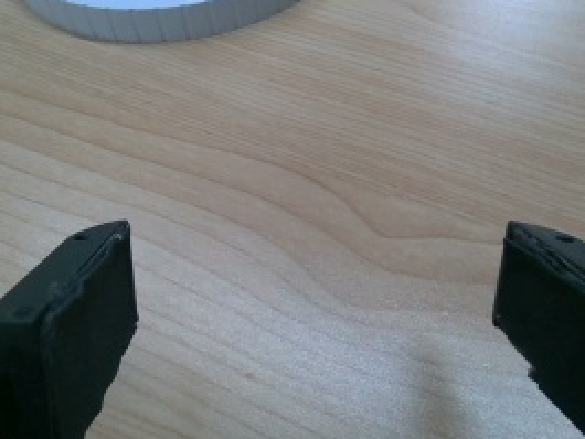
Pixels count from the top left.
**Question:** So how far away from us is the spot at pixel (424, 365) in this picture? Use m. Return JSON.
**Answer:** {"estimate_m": 0.128}

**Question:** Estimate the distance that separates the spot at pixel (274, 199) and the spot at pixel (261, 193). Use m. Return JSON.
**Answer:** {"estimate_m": 0.005}

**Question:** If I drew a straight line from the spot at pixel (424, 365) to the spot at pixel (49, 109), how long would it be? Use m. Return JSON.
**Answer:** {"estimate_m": 0.159}

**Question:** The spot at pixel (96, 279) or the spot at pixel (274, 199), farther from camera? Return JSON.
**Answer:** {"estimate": "spot at pixel (274, 199)"}

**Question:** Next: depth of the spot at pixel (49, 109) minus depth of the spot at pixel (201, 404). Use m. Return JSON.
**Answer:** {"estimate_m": 0.055}

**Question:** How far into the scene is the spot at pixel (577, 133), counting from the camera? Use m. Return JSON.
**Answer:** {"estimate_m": 0.167}

